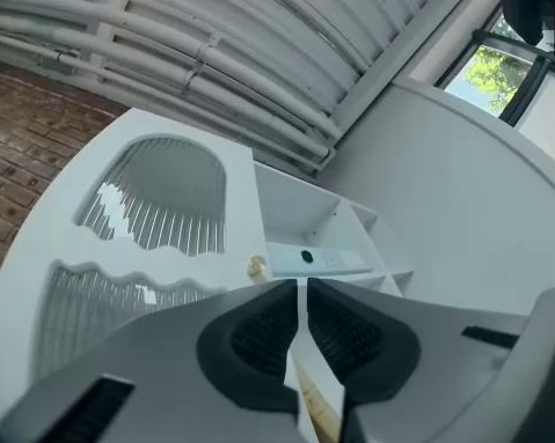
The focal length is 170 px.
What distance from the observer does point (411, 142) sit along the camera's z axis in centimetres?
77.1

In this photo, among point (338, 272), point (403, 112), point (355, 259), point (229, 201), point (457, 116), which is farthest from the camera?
point (403, 112)

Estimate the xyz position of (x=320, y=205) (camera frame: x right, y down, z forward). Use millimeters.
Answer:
(161, -60, 643)

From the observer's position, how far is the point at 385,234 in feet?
2.426

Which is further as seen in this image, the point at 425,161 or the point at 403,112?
the point at 403,112

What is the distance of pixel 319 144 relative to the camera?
1.133 m

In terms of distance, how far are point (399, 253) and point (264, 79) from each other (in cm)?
110.5

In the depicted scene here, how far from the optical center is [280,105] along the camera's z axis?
2.881ft

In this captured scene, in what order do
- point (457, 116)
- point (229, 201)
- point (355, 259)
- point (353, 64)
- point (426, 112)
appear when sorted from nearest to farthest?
point (229, 201), point (355, 259), point (457, 116), point (426, 112), point (353, 64)

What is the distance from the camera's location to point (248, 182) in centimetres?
36.1

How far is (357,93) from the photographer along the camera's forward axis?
1077 mm

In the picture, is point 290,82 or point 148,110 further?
point 290,82

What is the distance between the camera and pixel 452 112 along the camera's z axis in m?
0.562

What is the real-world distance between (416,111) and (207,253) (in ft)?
4.311

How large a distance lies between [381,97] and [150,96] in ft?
5.186

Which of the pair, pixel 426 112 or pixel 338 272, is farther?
pixel 426 112

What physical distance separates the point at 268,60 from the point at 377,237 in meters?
1.349

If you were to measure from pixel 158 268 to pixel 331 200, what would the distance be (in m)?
0.588

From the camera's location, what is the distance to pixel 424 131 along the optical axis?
70.8 cm

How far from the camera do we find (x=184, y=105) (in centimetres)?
79.6

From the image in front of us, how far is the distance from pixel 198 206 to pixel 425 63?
1759 millimetres

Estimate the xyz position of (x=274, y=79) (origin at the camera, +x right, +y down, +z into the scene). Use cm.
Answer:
(-5.6, -104.3, 103.8)

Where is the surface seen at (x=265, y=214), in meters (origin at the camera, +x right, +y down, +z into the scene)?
(-0.041, -0.024, 0.608)
